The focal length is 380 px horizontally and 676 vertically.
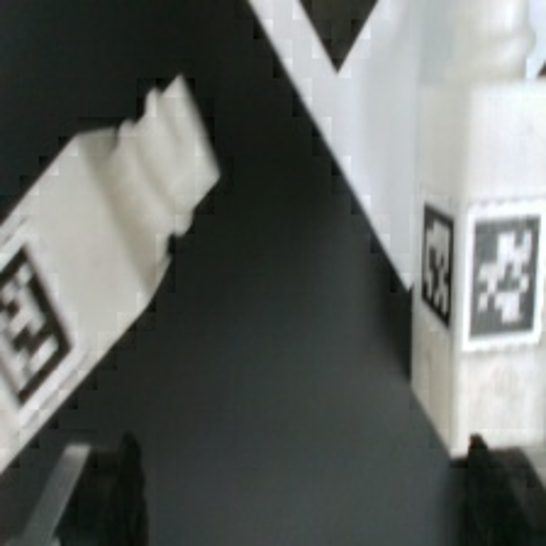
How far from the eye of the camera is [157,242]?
0.113m

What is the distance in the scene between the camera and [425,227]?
131 mm

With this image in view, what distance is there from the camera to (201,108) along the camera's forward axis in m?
0.129

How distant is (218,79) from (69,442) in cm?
9.2

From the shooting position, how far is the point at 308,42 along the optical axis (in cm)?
12.8

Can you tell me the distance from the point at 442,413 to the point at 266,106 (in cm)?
8.1

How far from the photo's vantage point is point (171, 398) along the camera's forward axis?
142mm

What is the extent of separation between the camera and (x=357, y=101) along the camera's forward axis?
13.1cm

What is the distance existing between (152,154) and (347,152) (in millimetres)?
65

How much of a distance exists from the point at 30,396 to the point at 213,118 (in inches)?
2.80

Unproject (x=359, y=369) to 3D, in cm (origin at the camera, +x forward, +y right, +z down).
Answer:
(14.6, 3.1, 2.1)

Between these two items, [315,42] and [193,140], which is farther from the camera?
[315,42]

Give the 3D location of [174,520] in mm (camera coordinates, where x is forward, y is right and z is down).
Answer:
(150, -40, 55)

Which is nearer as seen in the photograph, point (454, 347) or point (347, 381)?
point (454, 347)

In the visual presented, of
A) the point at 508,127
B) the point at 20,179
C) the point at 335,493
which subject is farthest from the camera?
the point at 335,493

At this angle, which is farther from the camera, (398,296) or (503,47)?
(398,296)

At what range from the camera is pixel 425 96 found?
12.7 cm

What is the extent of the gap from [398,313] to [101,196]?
0.337ft

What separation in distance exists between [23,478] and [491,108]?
171 mm

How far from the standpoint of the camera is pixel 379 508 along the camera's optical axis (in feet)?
0.508

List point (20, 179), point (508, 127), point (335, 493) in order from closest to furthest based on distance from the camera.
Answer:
point (508, 127)
point (20, 179)
point (335, 493)

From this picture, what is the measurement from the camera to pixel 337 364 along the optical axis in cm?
14.5

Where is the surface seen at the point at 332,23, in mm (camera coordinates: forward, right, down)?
(128, 18, -46)
